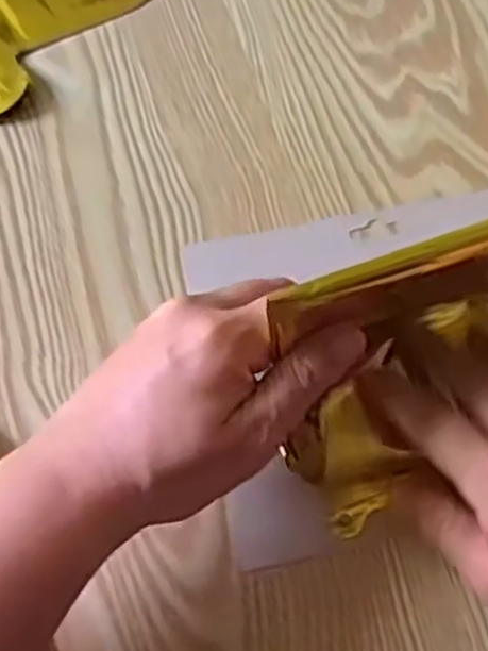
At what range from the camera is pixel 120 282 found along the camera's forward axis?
42.3cm

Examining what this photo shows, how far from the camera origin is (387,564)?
34.4cm

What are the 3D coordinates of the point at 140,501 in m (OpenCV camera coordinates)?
(-0.034, 0.060, 0.291)

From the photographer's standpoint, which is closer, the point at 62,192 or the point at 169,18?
the point at 62,192

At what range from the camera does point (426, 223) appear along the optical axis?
0.427m

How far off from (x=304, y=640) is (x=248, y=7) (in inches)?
13.97

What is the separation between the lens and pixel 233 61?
1.591 feet

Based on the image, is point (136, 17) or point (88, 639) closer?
point (88, 639)

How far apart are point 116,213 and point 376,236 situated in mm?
132

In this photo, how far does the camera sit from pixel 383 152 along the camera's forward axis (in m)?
0.446

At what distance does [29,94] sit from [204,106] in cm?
9.5

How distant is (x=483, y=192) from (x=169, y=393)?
0.225 meters

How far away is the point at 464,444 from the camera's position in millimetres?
317

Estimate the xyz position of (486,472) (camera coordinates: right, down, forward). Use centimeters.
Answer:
(9.0, 5.5, 30.6)

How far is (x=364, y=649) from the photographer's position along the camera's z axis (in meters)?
0.329

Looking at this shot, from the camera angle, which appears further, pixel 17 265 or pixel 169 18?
pixel 169 18

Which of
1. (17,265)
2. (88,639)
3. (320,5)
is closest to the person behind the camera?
(88,639)

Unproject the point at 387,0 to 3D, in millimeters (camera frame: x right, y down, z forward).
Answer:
(85, -190, 500)

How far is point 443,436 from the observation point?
324 mm

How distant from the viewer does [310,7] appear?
50.2cm

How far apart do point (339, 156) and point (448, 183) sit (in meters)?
0.059

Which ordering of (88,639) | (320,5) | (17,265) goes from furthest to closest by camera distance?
(320,5) → (17,265) → (88,639)

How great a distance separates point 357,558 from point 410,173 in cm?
20.2
